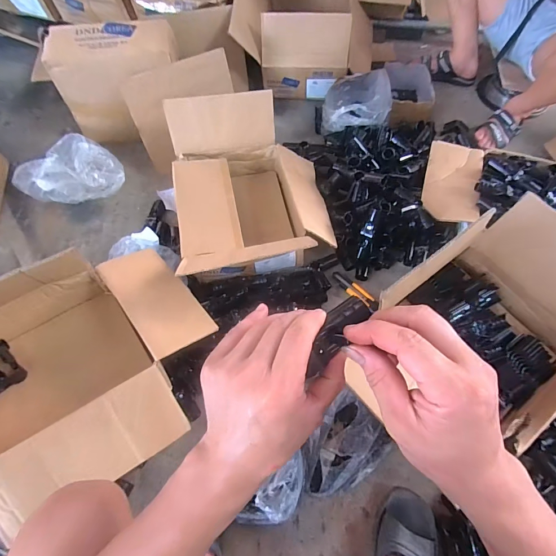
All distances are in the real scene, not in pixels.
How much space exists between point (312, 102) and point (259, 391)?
123.6 cm

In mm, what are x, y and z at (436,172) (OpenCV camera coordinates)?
(418, -278, 921)

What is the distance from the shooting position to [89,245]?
924mm

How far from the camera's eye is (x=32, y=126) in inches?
45.59

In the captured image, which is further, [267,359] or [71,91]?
[71,91]

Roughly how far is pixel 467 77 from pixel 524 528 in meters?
1.505

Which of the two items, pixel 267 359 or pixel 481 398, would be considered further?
pixel 267 359

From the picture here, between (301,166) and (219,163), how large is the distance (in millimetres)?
222

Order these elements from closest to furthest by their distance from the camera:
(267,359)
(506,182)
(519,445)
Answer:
(267,359) < (519,445) < (506,182)

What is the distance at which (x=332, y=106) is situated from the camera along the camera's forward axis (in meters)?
1.171

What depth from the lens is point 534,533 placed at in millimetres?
227

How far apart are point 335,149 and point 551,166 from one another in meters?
0.571

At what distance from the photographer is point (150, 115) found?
3.153 feet

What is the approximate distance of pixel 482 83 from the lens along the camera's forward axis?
1325mm

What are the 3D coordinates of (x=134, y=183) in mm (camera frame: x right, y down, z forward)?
(-427, -281, 1037)

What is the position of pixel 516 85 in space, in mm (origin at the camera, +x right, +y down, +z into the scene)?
(817, -659, 1192)

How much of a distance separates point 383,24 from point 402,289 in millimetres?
1337

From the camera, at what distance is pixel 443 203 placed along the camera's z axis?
2.833ft

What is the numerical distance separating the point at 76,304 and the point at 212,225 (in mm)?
344

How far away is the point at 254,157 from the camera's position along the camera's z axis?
0.980 m

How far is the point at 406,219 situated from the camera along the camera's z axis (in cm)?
85.8

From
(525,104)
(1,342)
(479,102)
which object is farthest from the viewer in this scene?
(479,102)

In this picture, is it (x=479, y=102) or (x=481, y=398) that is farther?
(x=479, y=102)
